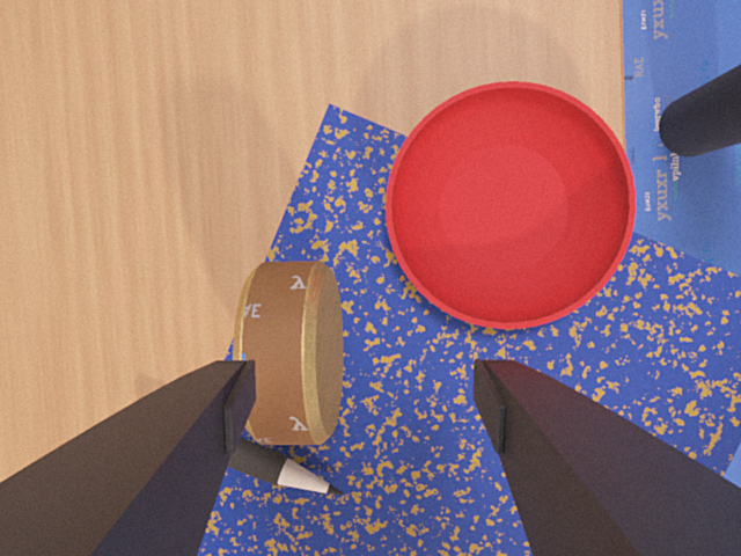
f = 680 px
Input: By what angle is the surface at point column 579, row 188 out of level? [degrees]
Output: Approx. 26°.
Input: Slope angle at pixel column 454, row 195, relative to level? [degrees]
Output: Approx. 0°.
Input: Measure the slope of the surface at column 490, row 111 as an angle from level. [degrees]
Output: Approx. 41°.
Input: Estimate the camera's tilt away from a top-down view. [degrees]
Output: Approx. 7°.
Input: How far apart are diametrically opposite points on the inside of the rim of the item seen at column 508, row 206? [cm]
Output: Approx. 10.9 cm.
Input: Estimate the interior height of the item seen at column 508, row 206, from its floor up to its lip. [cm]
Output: Approx. 2.6 cm.
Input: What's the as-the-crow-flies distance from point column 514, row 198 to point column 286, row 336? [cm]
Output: Approx. 14.0 cm.
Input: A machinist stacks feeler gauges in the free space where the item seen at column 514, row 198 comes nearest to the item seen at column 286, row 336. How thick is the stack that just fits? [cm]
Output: Approx. 3.1 cm.
